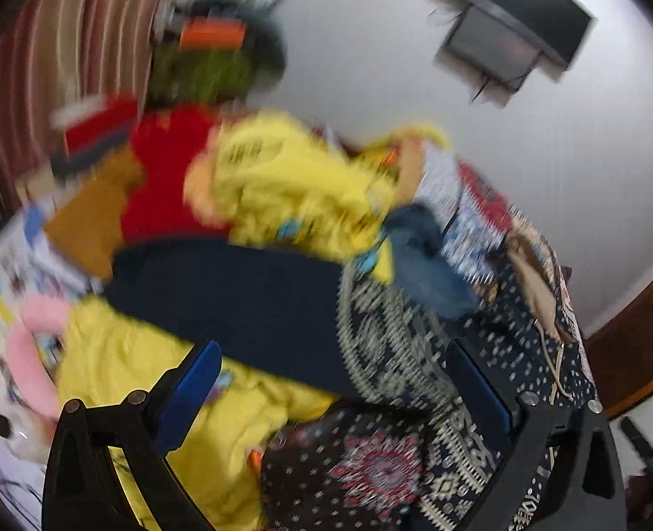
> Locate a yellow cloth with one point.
column 122, row 354
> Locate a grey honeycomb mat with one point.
This image doesn't seem to have a grey honeycomb mat in it.
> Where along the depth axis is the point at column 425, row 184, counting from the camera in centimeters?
Measured from the camera, the point at column 425, row 184 is 43.2cm away.
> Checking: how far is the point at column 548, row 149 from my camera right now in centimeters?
From the look of it, the point at column 548, row 149 is 93.3cm from the camera.
